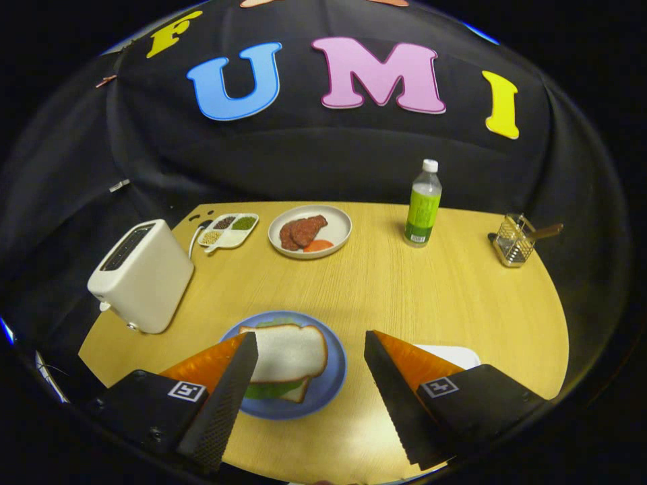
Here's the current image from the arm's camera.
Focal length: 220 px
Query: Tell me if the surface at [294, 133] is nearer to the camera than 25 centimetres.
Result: No.
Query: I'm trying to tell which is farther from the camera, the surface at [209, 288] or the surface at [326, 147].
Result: The surface at [326, 147].
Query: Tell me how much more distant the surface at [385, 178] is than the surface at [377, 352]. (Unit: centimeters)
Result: 53.9 centimetres.
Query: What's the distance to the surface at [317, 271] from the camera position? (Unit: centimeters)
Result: 44.4 centimetres.
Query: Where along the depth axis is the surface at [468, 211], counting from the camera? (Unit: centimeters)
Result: 61.1 centimetres.
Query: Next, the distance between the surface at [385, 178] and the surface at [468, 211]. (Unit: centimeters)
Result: 30.6 centimetres.
